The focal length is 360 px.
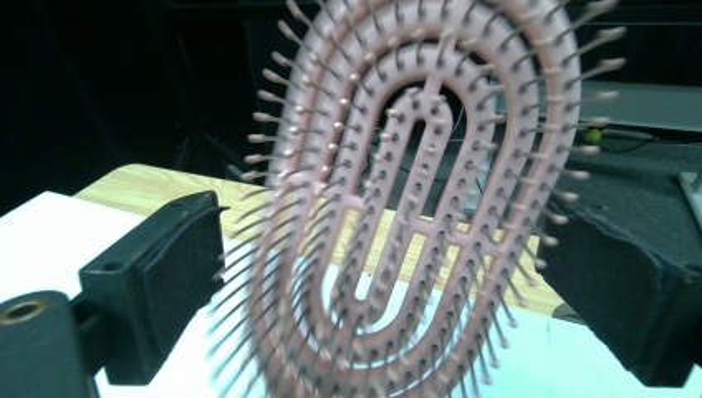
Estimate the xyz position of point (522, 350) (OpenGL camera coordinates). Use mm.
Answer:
(102, -90, -212)

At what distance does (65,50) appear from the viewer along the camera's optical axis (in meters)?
1.00

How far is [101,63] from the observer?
1098 mm

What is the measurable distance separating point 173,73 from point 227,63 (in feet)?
0.61

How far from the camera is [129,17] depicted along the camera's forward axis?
113.9cm

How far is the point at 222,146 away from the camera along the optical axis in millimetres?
1308

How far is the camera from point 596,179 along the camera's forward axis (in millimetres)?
1518

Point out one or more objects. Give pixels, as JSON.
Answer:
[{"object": "brush", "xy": [413, 206]}]

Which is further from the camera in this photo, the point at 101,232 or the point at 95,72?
the point at 95,72

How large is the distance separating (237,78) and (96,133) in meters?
0.48

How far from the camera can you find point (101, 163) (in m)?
1.14

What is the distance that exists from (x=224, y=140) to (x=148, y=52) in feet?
1.21

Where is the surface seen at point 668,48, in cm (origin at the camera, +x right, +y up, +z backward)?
(104.7, 49.3, -118.0)

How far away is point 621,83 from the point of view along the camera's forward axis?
128.6cm

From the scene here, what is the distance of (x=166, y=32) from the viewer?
1092mm

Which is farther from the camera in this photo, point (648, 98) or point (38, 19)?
point (648, 98)

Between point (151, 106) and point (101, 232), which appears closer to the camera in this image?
point (101, 232)

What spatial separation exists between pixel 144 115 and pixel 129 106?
58 mm
